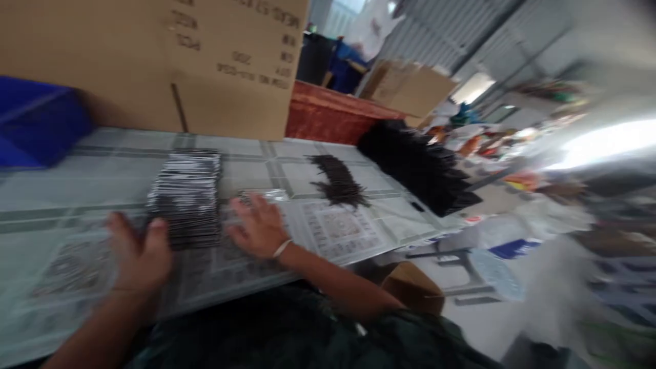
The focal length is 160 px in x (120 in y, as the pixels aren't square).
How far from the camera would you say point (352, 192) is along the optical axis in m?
0.594

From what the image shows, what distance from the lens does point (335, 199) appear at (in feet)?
1.774

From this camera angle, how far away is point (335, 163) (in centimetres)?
71.0

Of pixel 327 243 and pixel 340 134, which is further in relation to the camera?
pixel 340 134

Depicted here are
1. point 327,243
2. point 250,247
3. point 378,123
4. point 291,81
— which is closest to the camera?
point 250,247

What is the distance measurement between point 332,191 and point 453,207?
522mm

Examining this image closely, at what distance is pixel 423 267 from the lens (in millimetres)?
1447

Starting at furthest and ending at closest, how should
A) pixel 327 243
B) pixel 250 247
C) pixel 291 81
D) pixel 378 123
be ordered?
pixel 378 123, pixel 291 81, pixel 327 243, pixel 250 247

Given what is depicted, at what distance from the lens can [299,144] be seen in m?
0.807

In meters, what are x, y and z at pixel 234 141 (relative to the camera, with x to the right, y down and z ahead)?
(-0.330, -0.228, 0.620)

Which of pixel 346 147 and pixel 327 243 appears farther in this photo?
pixel 346 147

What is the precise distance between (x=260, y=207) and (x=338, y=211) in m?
0.257

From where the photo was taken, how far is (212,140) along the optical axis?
1.886 feet

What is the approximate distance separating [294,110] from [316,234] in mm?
621

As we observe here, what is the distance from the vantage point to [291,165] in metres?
0.627

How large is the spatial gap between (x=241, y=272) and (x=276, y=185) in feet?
1.006

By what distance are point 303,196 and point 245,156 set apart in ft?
0.938

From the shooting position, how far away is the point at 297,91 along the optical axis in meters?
0.608

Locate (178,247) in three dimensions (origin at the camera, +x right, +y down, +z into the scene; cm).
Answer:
(-26.9, 15.4, 30.8)

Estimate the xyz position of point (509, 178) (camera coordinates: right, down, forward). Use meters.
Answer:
(1.835, -0.112, 1.573)

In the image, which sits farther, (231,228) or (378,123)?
(378,123)

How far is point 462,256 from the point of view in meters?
1.006

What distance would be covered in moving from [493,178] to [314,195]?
2.452 feet
